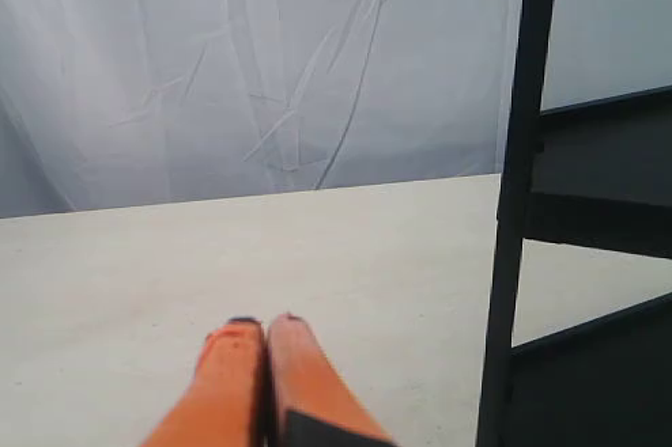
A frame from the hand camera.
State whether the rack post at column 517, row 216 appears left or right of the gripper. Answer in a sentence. The side of the gripper that the rack post at column 517, row 216 is on is the right.
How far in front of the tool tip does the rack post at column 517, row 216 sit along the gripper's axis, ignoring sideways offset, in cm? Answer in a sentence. The remaining forward travel before the fingers are even with the rack post at column 517, row 216 is 14.2 cm.
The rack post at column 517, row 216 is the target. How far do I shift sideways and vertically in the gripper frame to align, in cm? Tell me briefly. Move the gripper 10.0 cm right and 3.2 cm down.
